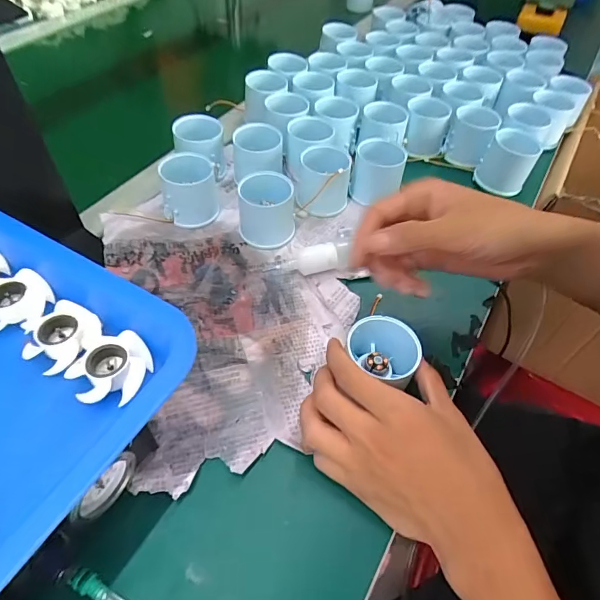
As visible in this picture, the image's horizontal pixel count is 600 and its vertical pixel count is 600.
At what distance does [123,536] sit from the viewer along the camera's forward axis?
26.0 centimetres

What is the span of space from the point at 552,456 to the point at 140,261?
44.5cm

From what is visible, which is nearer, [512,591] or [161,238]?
[512,591]

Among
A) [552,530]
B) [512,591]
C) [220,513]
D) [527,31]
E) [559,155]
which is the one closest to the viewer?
[512,591]

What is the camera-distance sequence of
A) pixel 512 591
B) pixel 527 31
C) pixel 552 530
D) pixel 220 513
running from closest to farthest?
pixel 512 591, pixel 220 513, pixel 552 530, pixel 527 31

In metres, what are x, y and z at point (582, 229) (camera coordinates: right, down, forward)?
(0.196, -0.049, 0.304)

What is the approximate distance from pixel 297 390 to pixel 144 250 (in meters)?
0.19

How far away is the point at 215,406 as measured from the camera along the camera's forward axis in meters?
0.31

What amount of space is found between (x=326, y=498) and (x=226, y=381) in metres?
0.11

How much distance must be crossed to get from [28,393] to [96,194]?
81.8cm

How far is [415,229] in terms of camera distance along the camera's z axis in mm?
285

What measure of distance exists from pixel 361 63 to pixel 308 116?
160 mm

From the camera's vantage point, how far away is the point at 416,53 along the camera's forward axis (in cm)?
60.6

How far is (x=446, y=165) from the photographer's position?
521 mm

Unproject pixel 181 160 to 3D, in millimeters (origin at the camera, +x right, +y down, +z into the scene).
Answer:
(-114, -134, 421)

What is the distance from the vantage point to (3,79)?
28.8 cm

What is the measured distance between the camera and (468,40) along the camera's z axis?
0.64 metres

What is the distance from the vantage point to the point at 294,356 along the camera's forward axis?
0.35 metres

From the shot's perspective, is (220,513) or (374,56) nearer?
(220,513)

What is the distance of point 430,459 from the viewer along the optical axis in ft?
0.85

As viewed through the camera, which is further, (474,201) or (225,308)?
(225,308)

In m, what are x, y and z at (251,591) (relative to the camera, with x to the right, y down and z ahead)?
(-0.029, 0.171, 0.258)

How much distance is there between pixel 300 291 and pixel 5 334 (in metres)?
0.22
